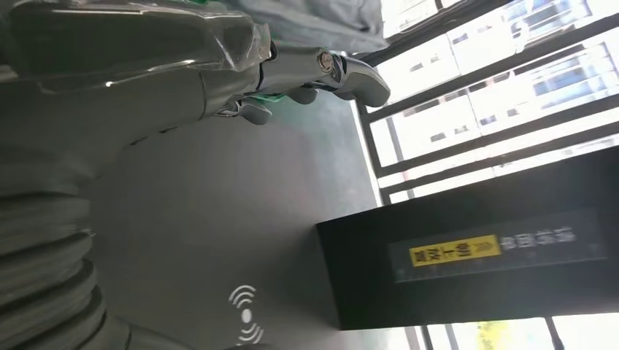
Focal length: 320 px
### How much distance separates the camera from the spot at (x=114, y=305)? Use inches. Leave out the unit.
7.2

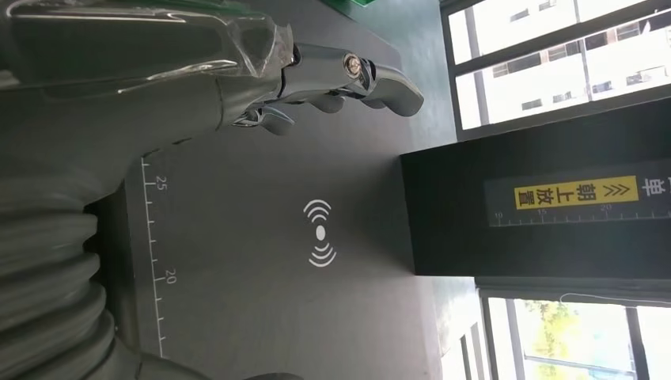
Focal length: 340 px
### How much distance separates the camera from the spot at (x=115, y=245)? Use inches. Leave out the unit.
5.9

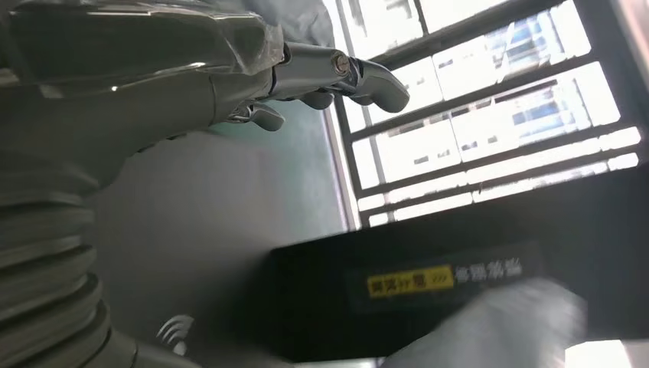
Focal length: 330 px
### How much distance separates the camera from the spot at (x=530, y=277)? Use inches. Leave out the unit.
10.5

